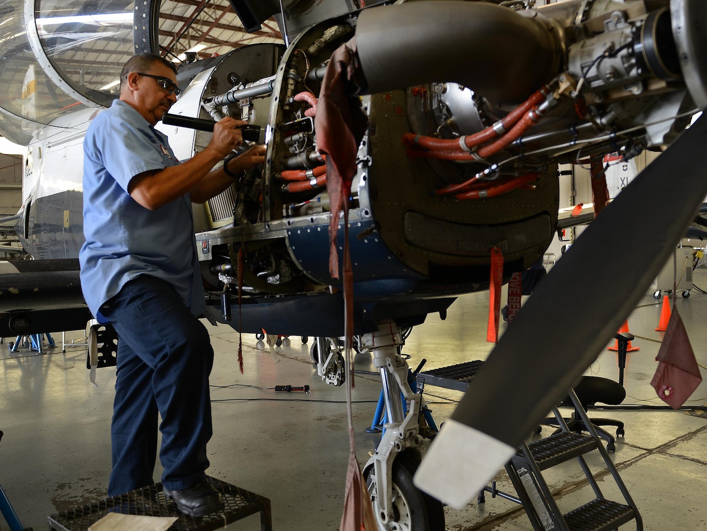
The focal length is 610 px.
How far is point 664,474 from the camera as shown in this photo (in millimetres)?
3619

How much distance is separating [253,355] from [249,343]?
1.19 m

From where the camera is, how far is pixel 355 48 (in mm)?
1716

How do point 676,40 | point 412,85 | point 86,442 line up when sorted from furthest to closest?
point 86,442 → point 412,85 → point 676,40

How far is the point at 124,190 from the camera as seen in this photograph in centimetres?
236

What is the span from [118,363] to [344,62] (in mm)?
1599

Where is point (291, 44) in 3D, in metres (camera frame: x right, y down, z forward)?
(-0.25, -0.91, 2.57)

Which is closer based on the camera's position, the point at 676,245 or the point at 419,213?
the point at 676,245

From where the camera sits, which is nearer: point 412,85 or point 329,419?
point 412,85

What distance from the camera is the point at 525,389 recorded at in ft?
3.30

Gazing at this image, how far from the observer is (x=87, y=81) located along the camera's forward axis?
12.0ft

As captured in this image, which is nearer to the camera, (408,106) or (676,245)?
(676,245)

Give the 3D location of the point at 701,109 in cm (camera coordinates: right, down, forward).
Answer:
(81, -36, 139)

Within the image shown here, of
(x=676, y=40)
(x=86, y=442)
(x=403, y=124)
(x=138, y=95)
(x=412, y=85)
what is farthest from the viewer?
(x=86, y=442)

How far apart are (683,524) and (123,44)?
12.8ft

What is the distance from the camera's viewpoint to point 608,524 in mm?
2618

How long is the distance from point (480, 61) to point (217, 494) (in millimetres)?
1637

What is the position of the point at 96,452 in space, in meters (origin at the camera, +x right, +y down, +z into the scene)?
(-1.85, 1.36, 4.54)

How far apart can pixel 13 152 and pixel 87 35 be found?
33.7 metres

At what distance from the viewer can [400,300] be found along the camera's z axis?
278cm

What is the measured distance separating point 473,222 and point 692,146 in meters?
1.17

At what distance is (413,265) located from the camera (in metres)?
2.26

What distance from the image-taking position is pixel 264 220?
2.61 m
